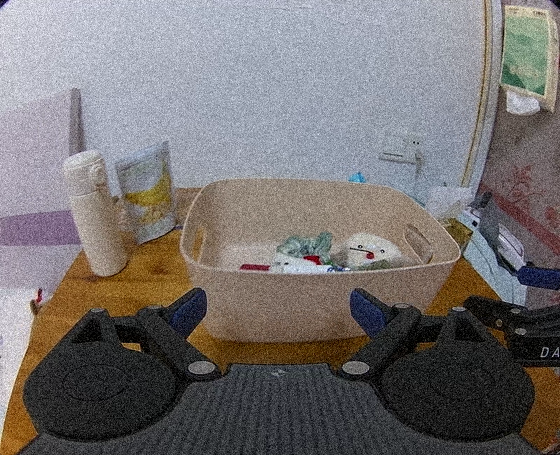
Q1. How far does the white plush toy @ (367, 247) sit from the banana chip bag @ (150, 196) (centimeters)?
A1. 35 cm

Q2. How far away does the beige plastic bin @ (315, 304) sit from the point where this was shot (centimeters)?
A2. 22 cm

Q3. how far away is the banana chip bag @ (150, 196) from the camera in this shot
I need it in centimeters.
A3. 40 cm

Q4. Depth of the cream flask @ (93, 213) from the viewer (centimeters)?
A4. 28 cm

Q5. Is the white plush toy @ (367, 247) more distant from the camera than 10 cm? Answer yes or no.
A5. yes

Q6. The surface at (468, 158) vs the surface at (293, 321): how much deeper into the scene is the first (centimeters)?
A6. 48 cm

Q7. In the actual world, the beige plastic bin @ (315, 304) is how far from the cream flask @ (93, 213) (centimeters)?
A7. 29 cm

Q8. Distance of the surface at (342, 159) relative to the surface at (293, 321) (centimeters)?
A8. 52 cm

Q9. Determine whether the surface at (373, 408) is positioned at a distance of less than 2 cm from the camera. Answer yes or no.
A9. no

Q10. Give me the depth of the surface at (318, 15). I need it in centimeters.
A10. 45 cm

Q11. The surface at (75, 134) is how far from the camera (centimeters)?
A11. 45 cm

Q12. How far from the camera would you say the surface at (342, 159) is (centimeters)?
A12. 66 cm

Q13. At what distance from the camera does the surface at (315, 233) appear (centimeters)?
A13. 42 cm

